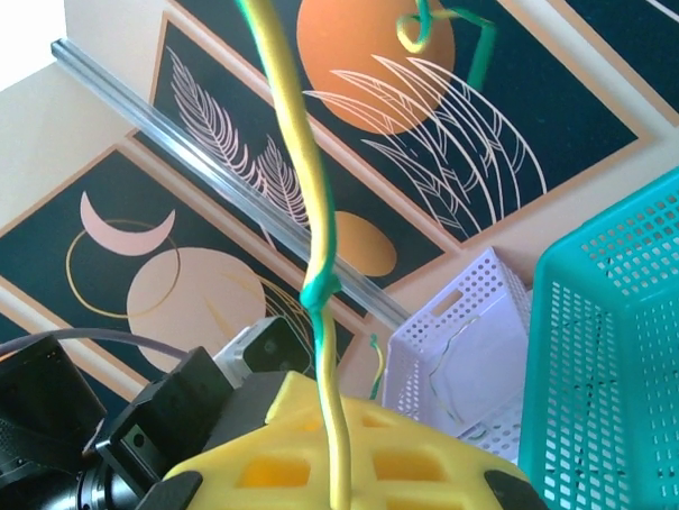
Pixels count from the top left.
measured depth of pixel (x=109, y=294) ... 29.7 in
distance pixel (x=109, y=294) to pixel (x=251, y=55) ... 18.3 in
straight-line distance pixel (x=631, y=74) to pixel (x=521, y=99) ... 4.5 in
